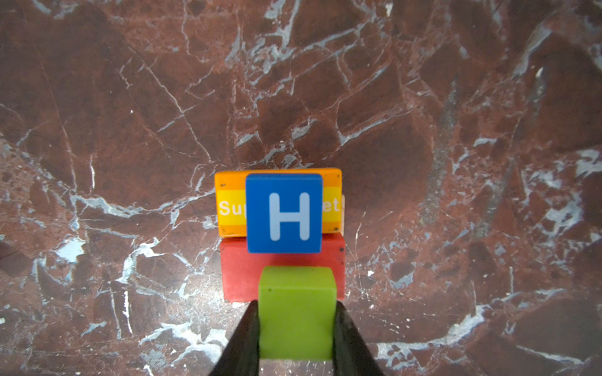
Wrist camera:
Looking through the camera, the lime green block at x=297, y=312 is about 3.2 inches away.
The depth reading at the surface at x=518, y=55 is 5.1 inches.
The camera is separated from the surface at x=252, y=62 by 5.1 inches.
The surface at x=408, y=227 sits 5.8 inches from the camera.
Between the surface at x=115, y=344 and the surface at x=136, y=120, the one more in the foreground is the surface at x=136, y=120.
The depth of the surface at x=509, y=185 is 5.7 inches.
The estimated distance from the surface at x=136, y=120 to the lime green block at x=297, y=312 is 5.6 inches.
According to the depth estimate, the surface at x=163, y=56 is 5.0 inches from the camera.
